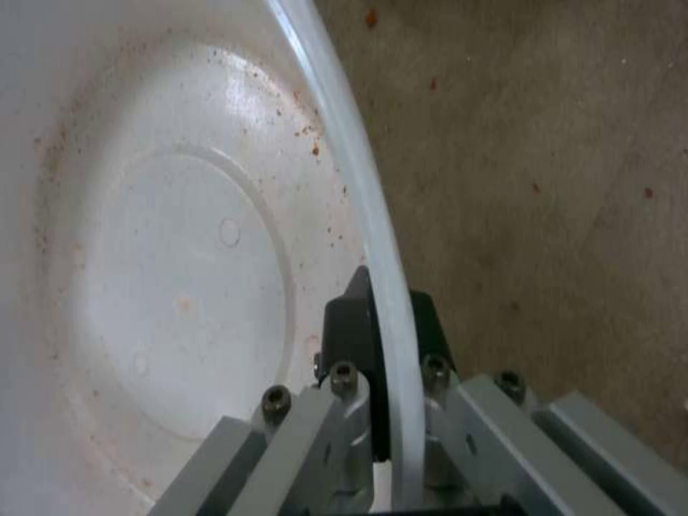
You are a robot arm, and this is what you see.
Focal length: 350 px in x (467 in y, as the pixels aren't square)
**Question:** Can you estimate how far the container at <179, 272> is from pixel <77, 375> (cm)? Reply in plain English.
**Answer:** It's about 8 centimeters.

**Question:** Where along the depth axis is the container at <179, 272>, counting from the camera (cm)? Reply in plain English.
**Answer:** Its depth is about 18 centimeters.

**Question:** Estimate the camera's range to pixel <77, 375>. Measure in cm. Reply in plain English.
**Answer:** 19 centimeters from the camera.

**Question:** In this photo, does pixel <135, 162> lie less than 35 centimeters from the point the shot was taken from?
**Answer:** Yes.

**Question:** What's the distance from my viewpoint to pixel <498, 26> (cm)? Reply in plain English.
**Answer:** The camera is 59 centimeters from pixel <498, 26>.

**Question:** camera to pixel <212, 160> distance pls
Measure in cm. Reply in plain English.
**Answer:** 17 centimeters or so.

**Question:** Not the pixel distance, the real one: how far is pixel <598, 137> from pixel <555, 118> (cm)? Reply in plain English.
**Answer:** That's roughly 7 centimeters.

**Question:** what is distance between pixel <212, 160> and pixel <135, 162>
Measure in cm. Reply in plain English.
**Answer:** 4 centimeters

